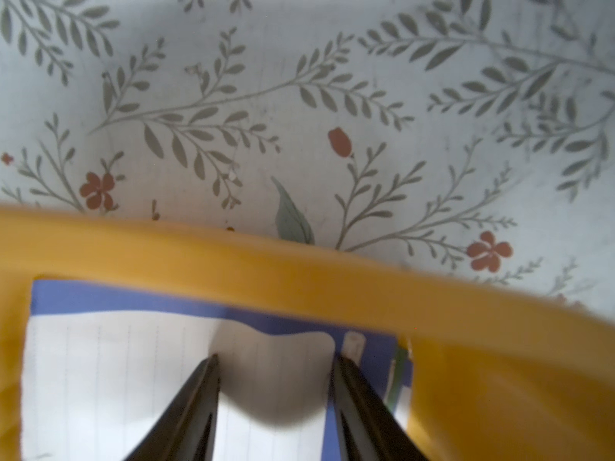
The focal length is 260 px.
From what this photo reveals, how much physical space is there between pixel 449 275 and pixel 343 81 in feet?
0.244

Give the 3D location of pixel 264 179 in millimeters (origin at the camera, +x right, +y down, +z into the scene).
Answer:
(-16, -17, 90)

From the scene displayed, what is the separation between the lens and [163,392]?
94mm

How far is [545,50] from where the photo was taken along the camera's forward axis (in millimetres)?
92

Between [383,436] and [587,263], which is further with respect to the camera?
[587,263]

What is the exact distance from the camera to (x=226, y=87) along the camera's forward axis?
8.4 centimetres

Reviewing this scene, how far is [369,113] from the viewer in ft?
0.293

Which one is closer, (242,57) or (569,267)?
(242,57)

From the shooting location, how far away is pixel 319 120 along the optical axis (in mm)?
88

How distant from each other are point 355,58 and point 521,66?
5.4 cm

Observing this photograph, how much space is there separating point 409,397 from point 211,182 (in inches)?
4.09

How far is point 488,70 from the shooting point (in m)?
0.091

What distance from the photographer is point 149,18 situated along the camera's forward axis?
7.8cm

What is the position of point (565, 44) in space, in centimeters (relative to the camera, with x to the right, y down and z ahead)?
(8.2, -5.6, 9.2)

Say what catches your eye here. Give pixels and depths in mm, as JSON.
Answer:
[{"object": "blue-floral stationery paper", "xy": [113, 371], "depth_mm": 91}]

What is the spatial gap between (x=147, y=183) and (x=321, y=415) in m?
0.103

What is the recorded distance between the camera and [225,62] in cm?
8.3
